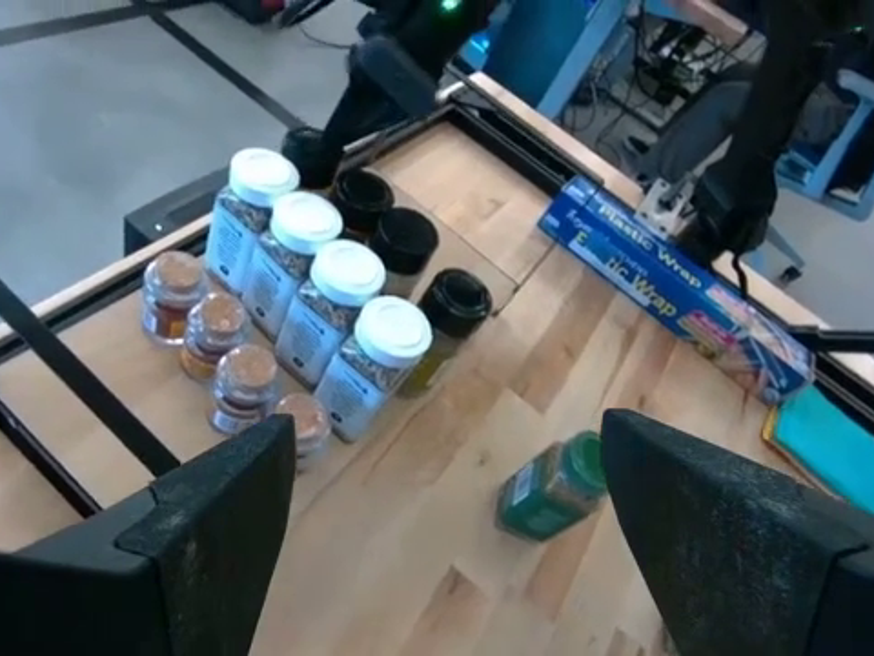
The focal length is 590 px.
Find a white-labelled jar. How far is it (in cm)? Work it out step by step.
Pixel: (381, 352)
Endpoints: (342, 345), (397, 386)
Size in pixels = √((397 − 342)² + (386 − 345)²) = 69 px
Actual size ≈ 4.2 cm
Distance from the camera = focal length × actual size / size in pixels = 590 × 4.2 / 69 = 35.9 cm
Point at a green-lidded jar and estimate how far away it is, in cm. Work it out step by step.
Pixel: (556, 489)
Endpoints: (535, 460), (575, 523)
Size in pixels = √((575 − 535)² + (523 − 460)²) = 75 px
Actual size ≈ 5.2 cm
Distance from the camera = focal length × actual size / size in pixels = 590 × 5.2 / 75 = 40.9 cm
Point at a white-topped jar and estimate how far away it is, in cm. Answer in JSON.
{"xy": [264, 175], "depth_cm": 38.5}
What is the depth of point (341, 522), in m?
0.429
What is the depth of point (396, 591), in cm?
41.3
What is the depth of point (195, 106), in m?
1.997
